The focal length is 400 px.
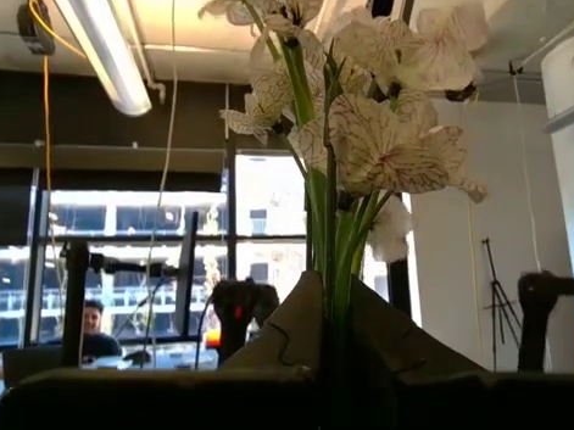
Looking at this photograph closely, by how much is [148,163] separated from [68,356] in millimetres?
2621

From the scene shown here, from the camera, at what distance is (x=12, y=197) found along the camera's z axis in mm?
3223

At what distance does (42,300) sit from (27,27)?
1.98 m

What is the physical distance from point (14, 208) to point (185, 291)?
280.4 cm

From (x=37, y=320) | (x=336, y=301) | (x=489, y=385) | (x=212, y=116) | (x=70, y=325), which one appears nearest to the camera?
(x=489, y=385)

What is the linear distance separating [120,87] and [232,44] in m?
1.33

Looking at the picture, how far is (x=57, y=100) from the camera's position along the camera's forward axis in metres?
3.43

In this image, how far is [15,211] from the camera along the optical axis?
10.532 ft

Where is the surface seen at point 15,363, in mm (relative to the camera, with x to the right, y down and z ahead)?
(-1453, 796, 2109)

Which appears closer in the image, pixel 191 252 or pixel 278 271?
pixel 191 252

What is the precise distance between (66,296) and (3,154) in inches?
112.88

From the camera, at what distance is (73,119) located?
11.224 ft

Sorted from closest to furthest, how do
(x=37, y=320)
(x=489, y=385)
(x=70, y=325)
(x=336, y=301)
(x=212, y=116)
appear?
(x=489, y=385), (x=336, y=301), (x=70, y=325), (x=37, y=320), (x=212, y=116)

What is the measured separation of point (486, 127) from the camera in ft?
12.05

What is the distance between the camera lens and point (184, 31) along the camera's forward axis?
3086 millimetres

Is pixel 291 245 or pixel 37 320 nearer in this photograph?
pixel 37 320

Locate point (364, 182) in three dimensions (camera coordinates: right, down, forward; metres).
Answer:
(0.020, -0.008, 0.099)

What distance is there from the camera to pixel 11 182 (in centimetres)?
324.2

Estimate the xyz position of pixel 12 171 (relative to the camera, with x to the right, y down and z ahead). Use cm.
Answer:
(-224.4, -35.8, 325.9)

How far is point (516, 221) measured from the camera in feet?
11.37

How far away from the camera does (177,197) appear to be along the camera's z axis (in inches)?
139.33

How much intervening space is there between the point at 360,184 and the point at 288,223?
3.63 meters
